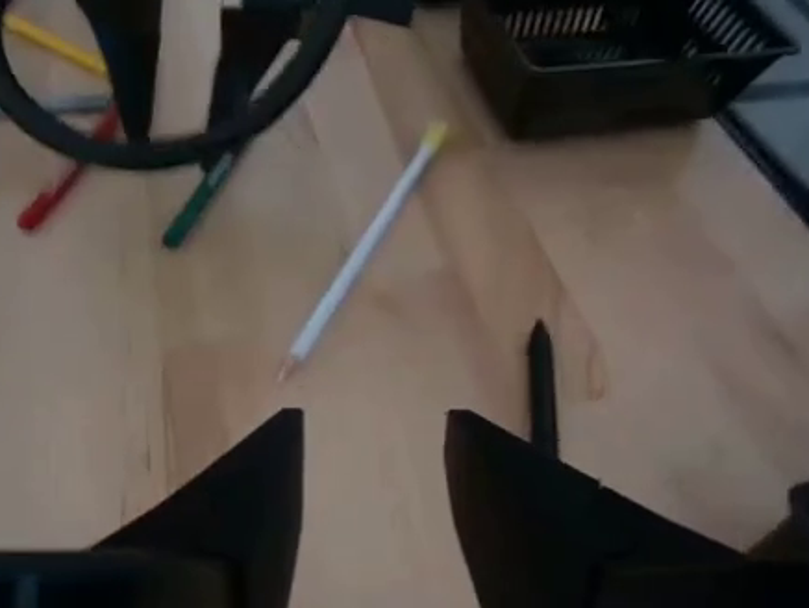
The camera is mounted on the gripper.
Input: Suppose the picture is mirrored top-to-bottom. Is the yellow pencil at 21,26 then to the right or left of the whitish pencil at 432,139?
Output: Left.
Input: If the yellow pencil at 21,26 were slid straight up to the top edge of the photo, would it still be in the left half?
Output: Yes.
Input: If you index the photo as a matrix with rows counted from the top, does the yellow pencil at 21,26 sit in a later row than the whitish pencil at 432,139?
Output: No.
